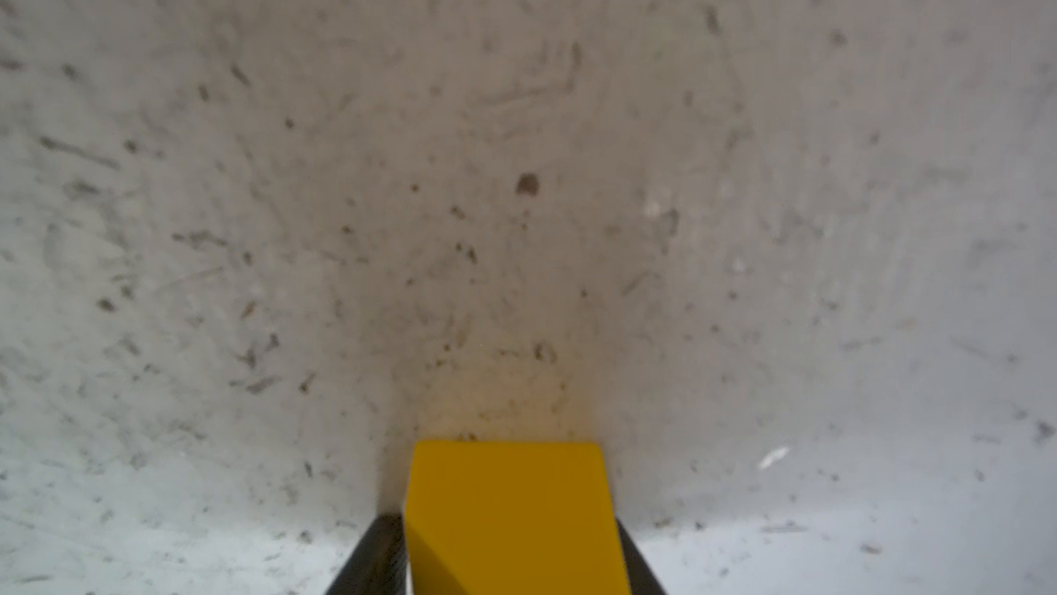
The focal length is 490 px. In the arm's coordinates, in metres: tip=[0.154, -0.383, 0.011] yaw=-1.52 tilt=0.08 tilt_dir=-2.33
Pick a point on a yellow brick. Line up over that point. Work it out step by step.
Yellow brick: pixel (520, 558)
Going straight down, the gripper lands at: (496, 538)
Gap right in the picture ≈ 0.002 m
Gap up in the picture ≈ 0.024 m (measured parallel to the ground, though from here the point appears below the landing spot)
Picture right, in the arm's axes = (cos(yaw), sin(yaw)) = (cos(-1.52), sin(-1.52)) = (0.051, -0.999)
Picture up, in the arm's axes = (-sin(yaw), cos(yaw)) = (0.999, 0.051)
Move = gap right × picture right + gap up × picture up = 0.002 × (0.051, -0.999) + 0.024 × (0.999, 0.051) = (0.024, -0.001) m
Goal = tip + move = (0.154, -0.383) + (0.024, -0.001) = (0.178, -0.384) m
Length of the move = √(0.024² + (-0.001)²) = 0.024 m
Already lined up (within 0.02 m)? 0.024 ≥ 0.02, so no
